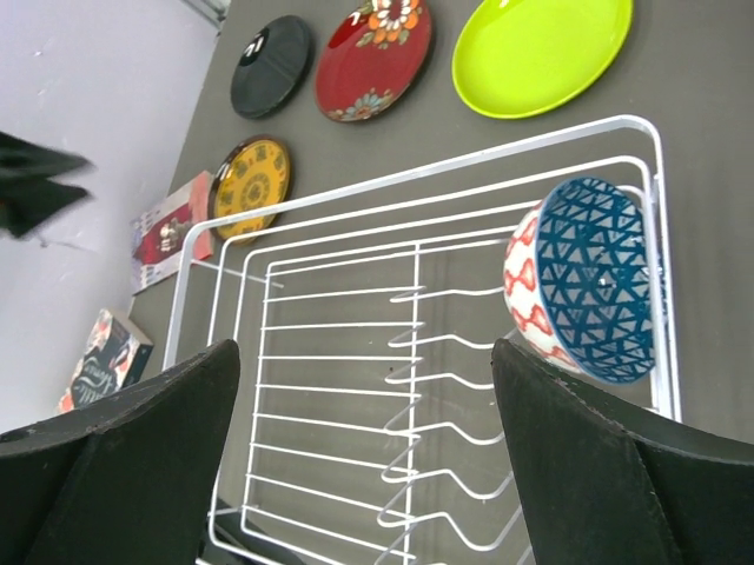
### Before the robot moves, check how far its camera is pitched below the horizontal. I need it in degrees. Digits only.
52

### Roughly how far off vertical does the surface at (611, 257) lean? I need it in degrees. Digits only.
62

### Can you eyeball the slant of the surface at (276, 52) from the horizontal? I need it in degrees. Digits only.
6

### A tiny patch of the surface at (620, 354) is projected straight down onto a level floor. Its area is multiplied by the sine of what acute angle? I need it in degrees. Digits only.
41

